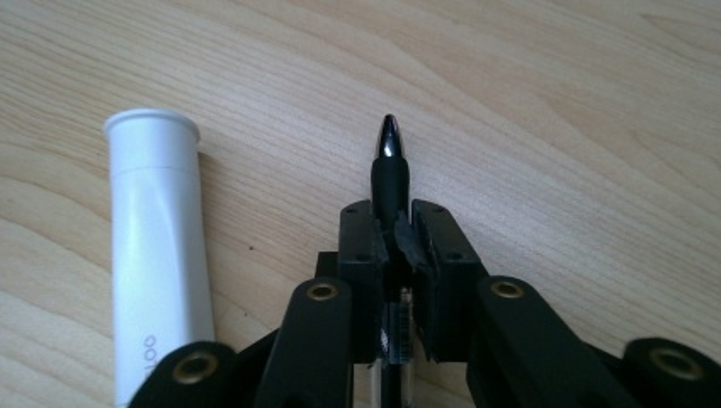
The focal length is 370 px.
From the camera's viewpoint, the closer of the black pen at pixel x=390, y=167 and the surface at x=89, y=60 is the black pen at pixel x=390, y=167.
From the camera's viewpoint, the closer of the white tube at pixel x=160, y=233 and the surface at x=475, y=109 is the white tube at pixel x=160, y=233.
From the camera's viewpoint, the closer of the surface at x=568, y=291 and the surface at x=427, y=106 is the surface at x=568, y=291.
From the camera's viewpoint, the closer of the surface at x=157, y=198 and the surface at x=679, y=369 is the surface at x=679, y=369.
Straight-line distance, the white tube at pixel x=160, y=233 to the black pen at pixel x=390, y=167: 6 centimetres.
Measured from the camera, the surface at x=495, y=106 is 14 centimetres away.
